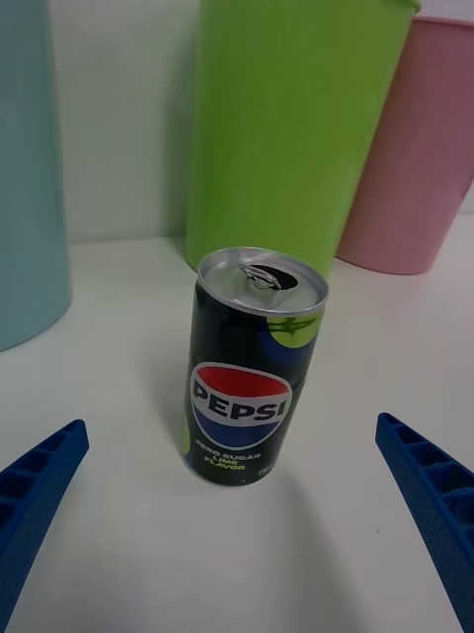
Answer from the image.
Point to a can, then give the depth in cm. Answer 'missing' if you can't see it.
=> (253,367), 14.5 cm
